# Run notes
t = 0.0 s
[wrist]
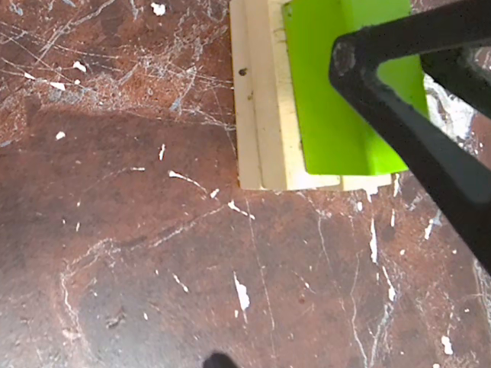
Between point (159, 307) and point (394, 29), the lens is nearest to point (394, 29).
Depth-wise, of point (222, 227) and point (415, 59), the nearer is point (415, 59).
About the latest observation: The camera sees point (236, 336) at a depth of 227 millimeters.
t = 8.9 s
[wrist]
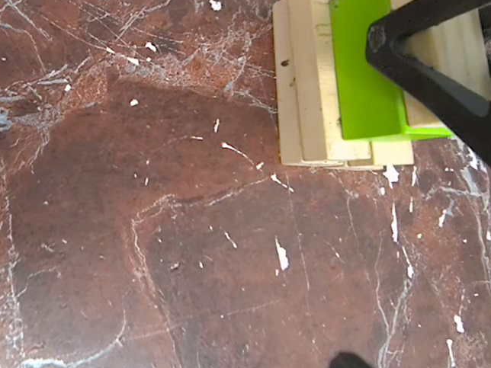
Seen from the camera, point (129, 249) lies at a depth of 214 millimeters.
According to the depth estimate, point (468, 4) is 185 millimeters from the camera.
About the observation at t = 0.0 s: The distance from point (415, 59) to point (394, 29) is 35 millimeters.
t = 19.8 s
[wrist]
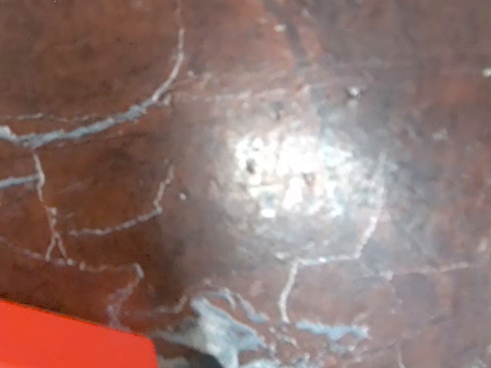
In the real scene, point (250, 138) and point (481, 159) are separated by 37 millimeters, point to point.
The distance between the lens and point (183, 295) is 96 millimeters.
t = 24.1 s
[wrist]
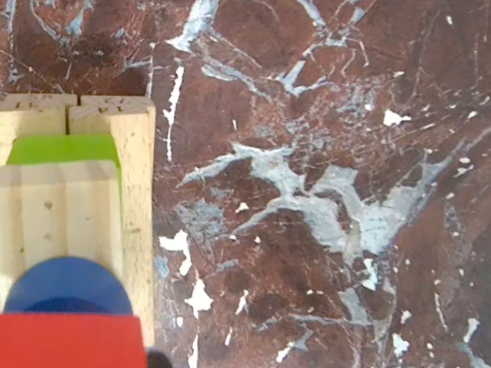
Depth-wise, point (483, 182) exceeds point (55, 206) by 125 millimeters.
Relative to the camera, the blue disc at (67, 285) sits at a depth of 104 millimeters.
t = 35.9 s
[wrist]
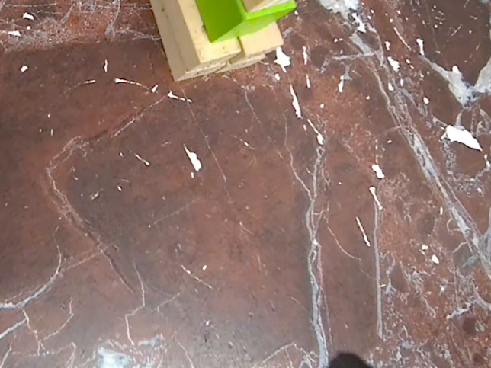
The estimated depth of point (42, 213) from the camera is 224 millimeters.
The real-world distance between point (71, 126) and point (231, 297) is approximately 111 millimeters.
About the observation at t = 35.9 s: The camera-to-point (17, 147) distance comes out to 220 millimeters.
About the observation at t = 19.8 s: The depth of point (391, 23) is 84 millimeters.
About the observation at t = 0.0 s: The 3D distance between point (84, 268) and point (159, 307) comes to 34 millimeters.
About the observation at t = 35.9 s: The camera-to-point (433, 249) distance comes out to 355 millimeters.
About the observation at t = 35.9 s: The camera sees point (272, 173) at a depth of 299 millimeters.
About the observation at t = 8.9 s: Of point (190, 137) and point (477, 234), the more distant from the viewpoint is point (477, 234).
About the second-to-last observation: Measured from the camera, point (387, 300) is 239 millimeters away.
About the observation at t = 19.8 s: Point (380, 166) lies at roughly 95 millimeters from the camera.
